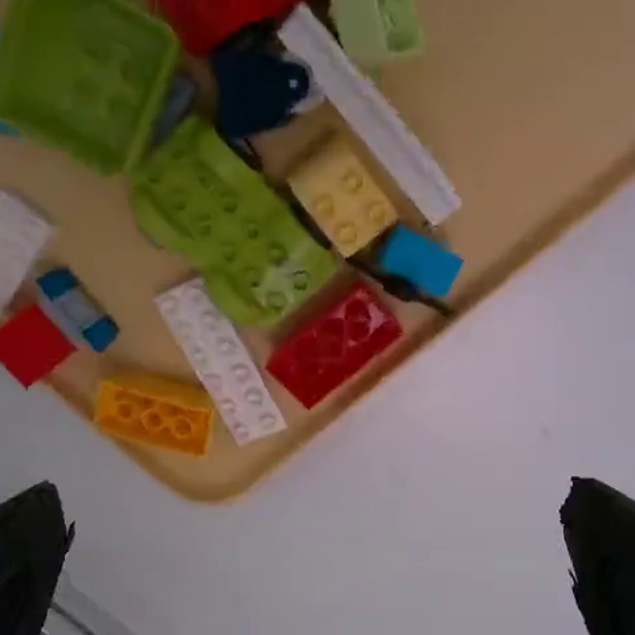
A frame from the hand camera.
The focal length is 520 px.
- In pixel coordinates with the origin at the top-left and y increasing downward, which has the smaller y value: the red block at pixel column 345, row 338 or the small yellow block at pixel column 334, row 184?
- The small yellow block
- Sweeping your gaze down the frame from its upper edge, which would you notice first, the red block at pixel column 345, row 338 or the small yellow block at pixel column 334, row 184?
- The small yellow block
